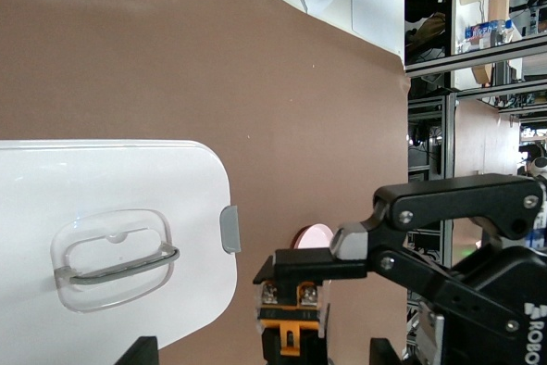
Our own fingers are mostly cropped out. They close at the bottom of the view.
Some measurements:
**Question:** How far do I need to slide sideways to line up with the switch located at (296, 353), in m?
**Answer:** right 0.015 m

